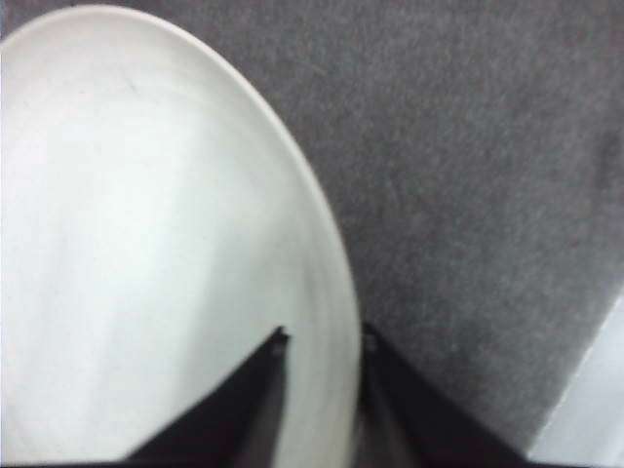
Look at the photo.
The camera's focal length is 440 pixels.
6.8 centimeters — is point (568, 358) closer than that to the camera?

no

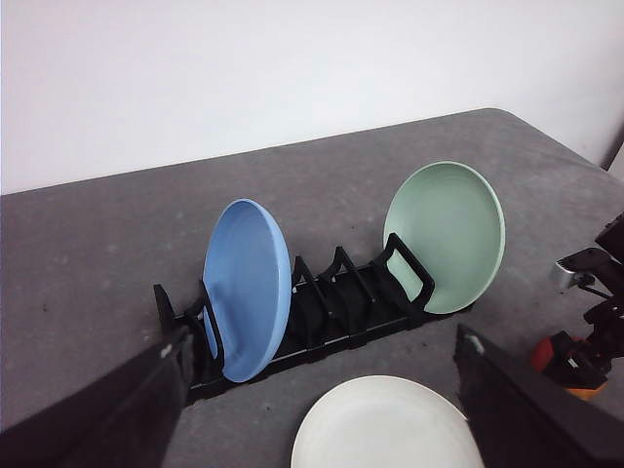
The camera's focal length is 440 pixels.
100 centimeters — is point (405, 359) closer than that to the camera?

yes

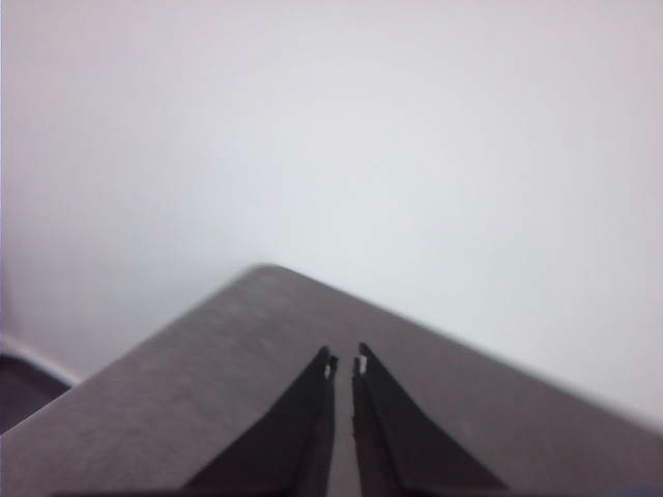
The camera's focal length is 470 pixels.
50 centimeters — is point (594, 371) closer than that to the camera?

no

